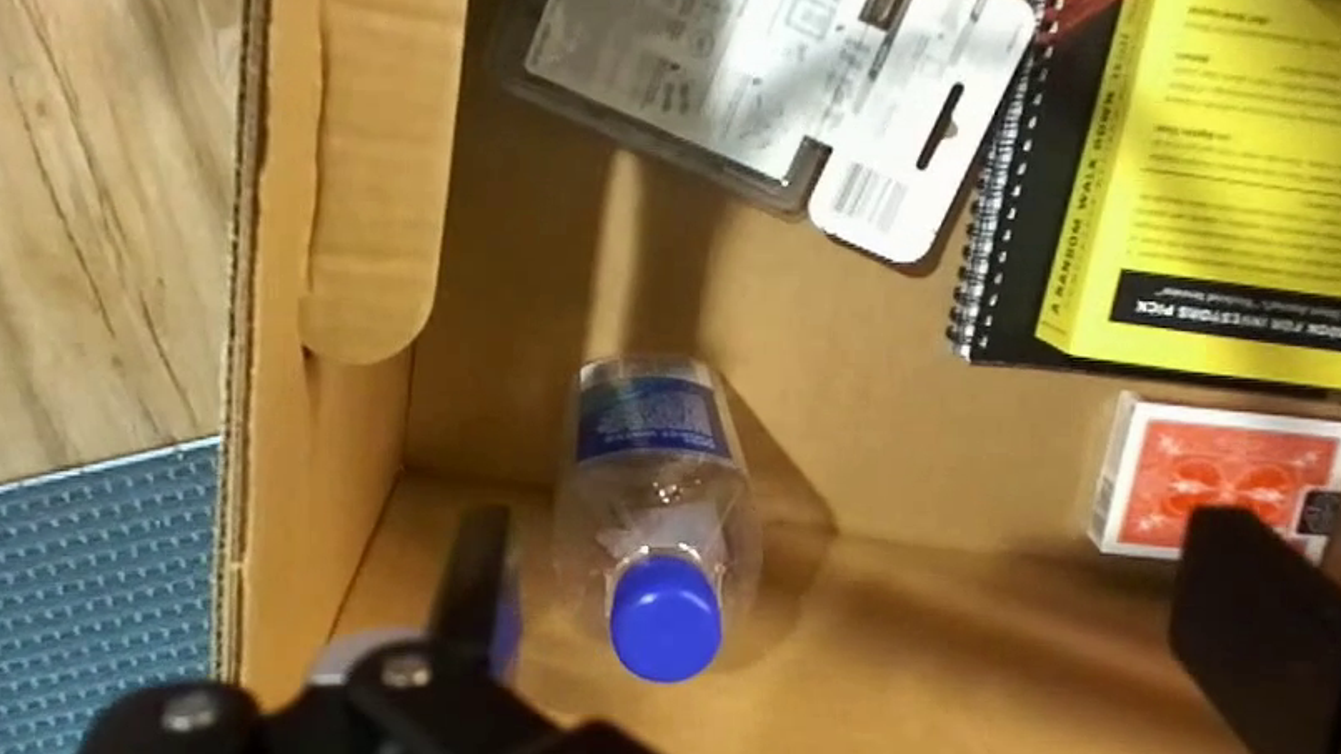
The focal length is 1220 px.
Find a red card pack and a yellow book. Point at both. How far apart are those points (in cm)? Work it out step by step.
Red card pack: at (1235, 478), depth ~ 49.2 cm
Yellow book: at (1318, 170), depth ~ 43.0 cm
Offset across the image ~ 11.1 cm
Depth offset = 49.2 - 43.0 = 6.2 cm
Straight-line distance = sqrt(offset across the image**2 + depth offset**2) = sqrt(11.1**2 + 6.2**2) = 12.7 cm
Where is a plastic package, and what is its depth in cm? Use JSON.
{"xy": [703, 17], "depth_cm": 42.7}
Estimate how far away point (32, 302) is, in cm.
138.2
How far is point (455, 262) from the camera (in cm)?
47.6
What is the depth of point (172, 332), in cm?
139.9
